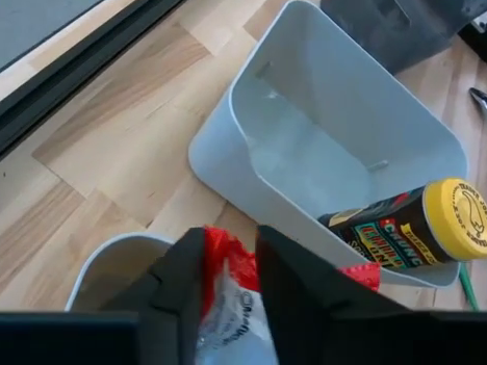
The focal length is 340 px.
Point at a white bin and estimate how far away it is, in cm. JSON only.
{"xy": [317, 140], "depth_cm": 31.6}
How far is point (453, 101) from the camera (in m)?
0.454
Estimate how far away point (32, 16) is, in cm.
110.7
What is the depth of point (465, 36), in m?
0.532
